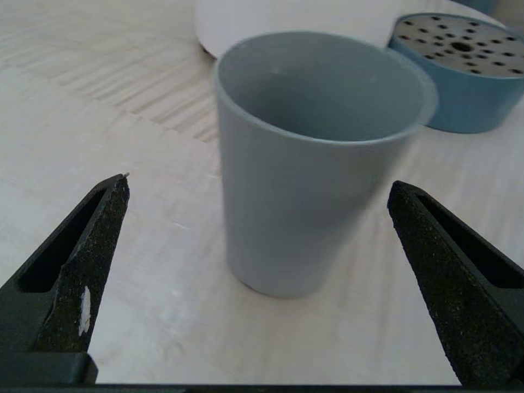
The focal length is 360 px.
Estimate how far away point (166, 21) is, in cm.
46.3
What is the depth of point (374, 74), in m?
0.149
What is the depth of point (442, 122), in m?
0.302
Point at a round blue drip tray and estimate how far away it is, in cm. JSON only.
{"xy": [469, 71], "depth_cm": 27.9}
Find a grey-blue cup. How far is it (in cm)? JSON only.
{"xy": [308, 164], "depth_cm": 11.5}
